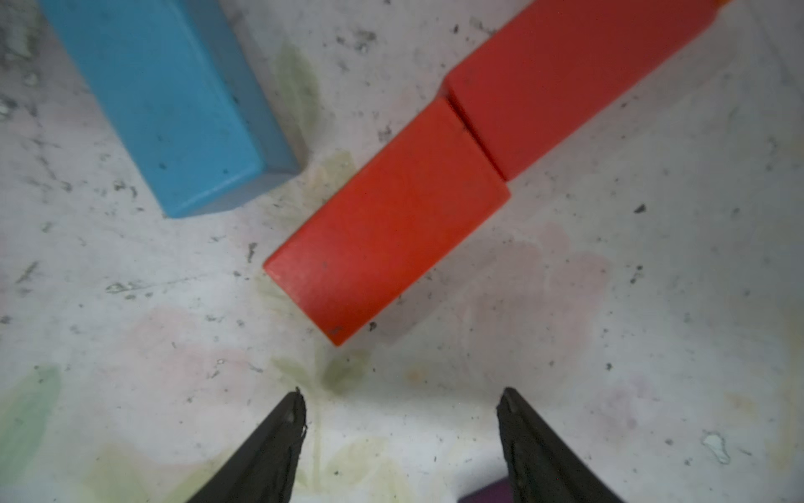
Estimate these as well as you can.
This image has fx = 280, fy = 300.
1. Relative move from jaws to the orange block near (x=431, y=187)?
Right: 0.7 cm, up: 6.9 cm, forward: 0.5 cm.
